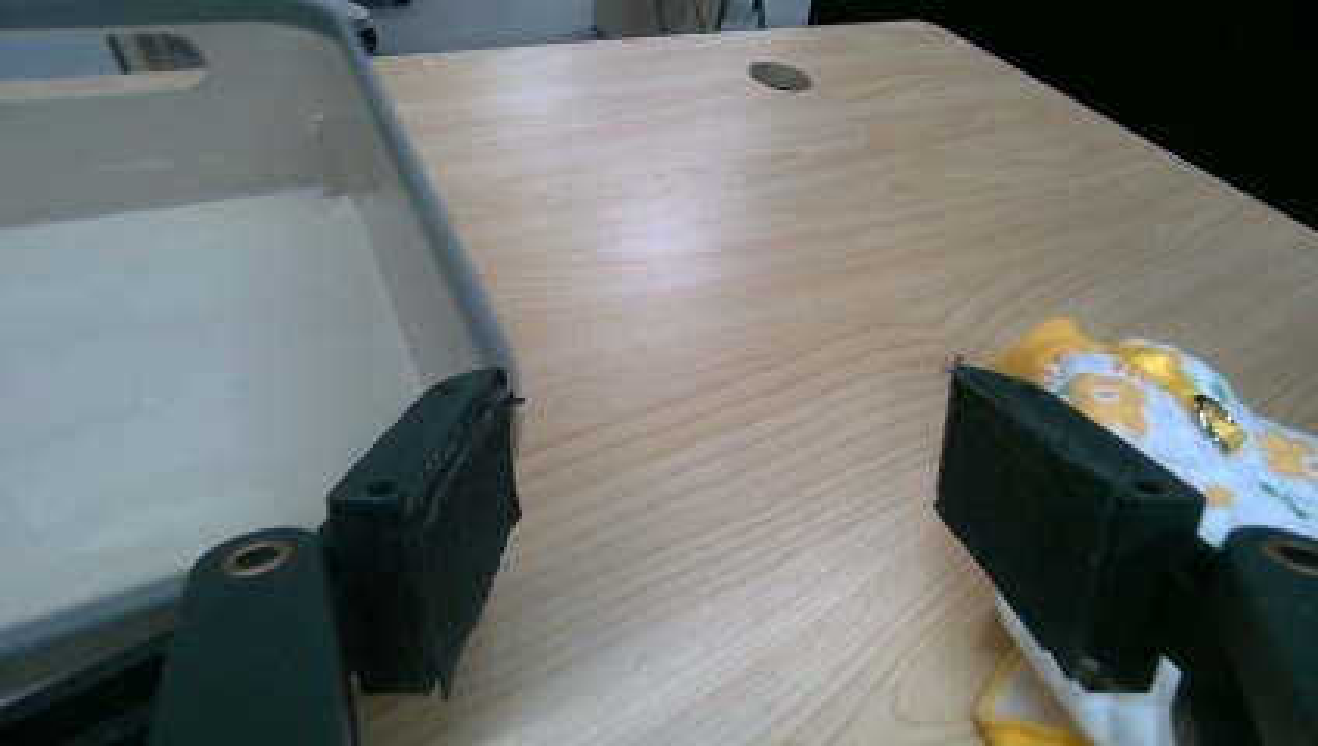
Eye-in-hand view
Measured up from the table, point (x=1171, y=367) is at 61 millimetres.
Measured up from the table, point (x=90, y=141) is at 37 millimetres.
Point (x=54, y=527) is 0 millimetres above the table.
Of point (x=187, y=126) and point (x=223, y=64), point (x=187, y=126) is lower.
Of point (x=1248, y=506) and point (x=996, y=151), point (x=996, y=151) is lower.
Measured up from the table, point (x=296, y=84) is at 56 millimetres.
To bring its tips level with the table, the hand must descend 117 millimetres.
